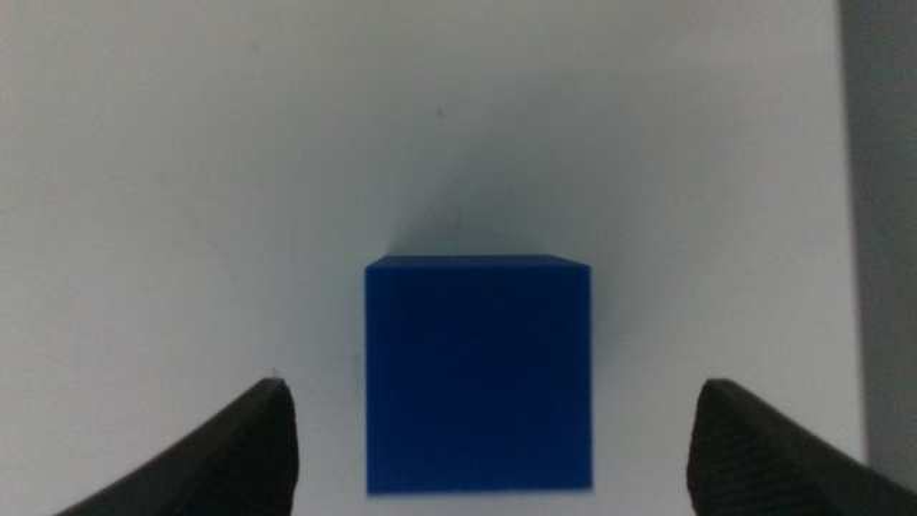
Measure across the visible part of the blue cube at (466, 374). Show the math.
True span ≈ 4.6 cm
Opposite edges: (367, 375), (589, 373)
Apparent span = √((589 - 367)² + (375 - 373)²) = 222 px
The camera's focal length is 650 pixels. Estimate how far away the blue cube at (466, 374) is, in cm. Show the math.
Distance = focal length · true span / apparent span = 650 · 4.6 / 222 = 13.5 cm
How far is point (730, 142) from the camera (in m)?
0.192
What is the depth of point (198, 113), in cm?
18.7
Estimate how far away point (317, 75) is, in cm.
18.8
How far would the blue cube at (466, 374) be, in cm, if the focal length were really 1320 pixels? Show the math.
Distance = focal length · true span / apparent span = 1320 · 4.6 / 222 = 27.4 cm
